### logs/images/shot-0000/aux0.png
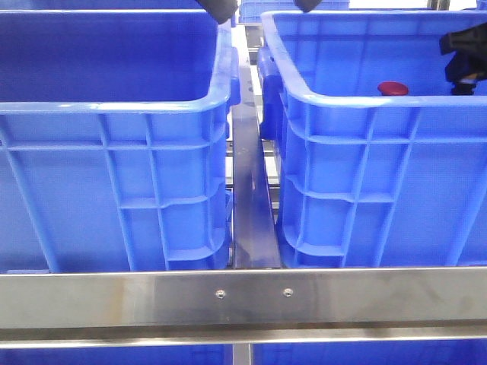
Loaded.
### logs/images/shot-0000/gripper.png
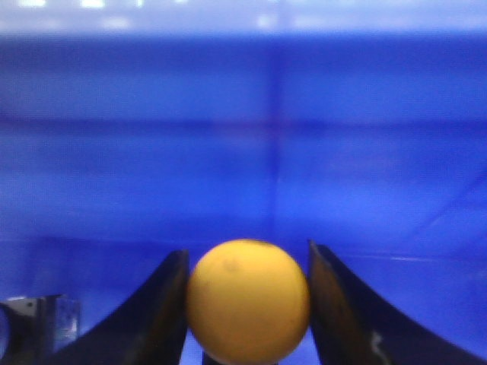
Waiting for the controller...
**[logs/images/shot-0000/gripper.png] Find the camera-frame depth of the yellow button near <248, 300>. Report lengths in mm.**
101 millimeters

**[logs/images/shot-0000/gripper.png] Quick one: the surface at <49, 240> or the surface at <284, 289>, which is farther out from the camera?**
the surface at <49, 240>

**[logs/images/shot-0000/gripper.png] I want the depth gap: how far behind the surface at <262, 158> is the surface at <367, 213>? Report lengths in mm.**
33 millimeters

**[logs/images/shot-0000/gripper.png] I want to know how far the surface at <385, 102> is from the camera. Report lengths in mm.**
80 millimeters

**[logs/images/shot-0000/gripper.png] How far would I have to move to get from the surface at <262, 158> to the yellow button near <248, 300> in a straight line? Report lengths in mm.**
39 millimeters

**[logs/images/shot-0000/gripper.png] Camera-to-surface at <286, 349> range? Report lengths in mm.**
101 millimeters

